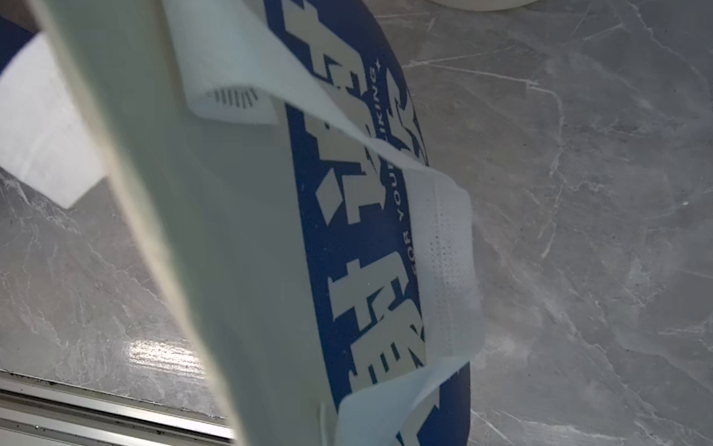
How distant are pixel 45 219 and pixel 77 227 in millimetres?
32

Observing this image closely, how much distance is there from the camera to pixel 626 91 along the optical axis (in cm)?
33.6

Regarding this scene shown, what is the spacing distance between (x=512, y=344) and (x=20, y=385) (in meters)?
0.441

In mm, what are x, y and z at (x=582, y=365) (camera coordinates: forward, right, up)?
(332, 178, -107)

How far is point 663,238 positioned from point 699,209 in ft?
0.109

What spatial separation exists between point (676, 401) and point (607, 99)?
226mm

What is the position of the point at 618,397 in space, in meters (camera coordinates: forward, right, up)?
(0.331, 0.206, -0.129)

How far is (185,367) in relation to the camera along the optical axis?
13.44 inches

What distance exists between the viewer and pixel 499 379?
13.12 inches

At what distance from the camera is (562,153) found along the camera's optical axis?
0.336m

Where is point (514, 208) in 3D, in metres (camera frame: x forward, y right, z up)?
(0.336, 0.124, 0.010)

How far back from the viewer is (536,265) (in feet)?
1.097

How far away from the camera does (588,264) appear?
0.334 meters

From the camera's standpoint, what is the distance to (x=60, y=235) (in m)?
0.347

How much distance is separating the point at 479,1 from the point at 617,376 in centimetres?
29.1

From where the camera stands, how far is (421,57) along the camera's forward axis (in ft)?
1.115

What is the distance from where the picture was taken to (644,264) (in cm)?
33.2

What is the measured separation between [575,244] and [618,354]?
0.087 meters
